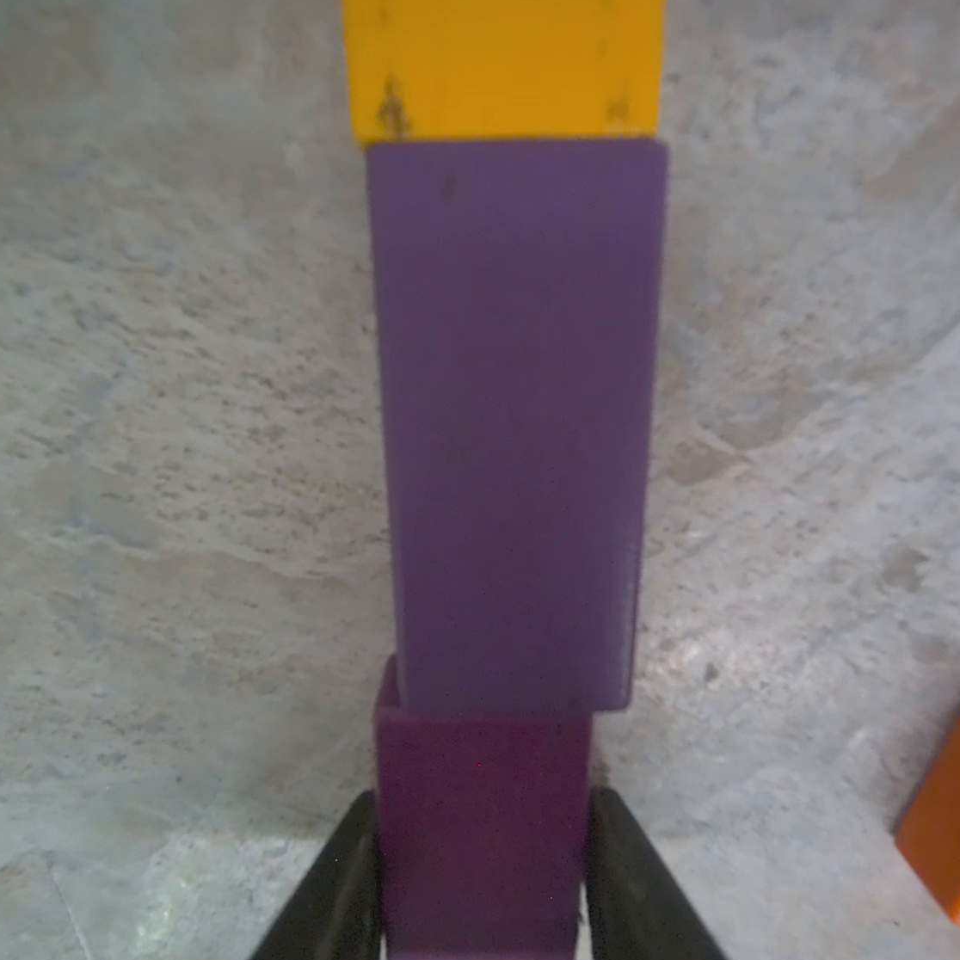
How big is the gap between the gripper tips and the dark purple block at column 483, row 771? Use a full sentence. Measured at the fingertips, my distance to the dark purple block at column 483, row 771 is 2.5 centimetres.
